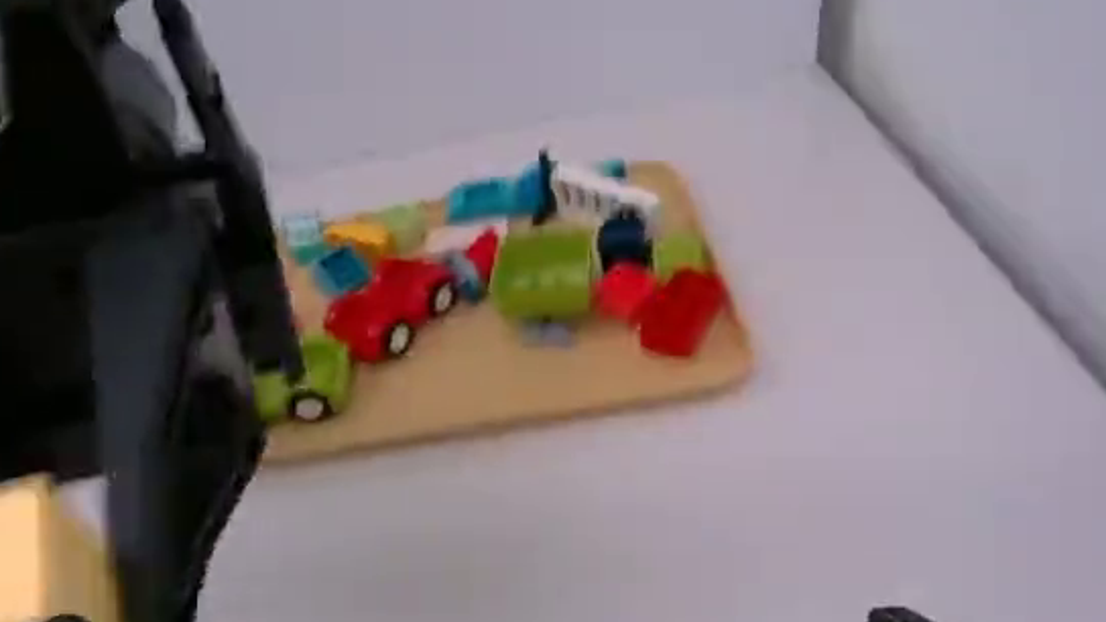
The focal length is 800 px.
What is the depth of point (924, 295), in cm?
50.4
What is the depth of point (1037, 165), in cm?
48.8
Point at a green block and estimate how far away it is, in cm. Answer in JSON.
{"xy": [680, 249], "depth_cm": 54.3}
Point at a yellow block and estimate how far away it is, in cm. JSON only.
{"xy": [366, 234], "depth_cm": 62.4}
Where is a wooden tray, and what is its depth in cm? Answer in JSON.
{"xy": [466, 377], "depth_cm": 52.8}
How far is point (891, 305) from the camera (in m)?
0.503
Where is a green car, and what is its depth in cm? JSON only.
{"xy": [322, 391], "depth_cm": 50.8}
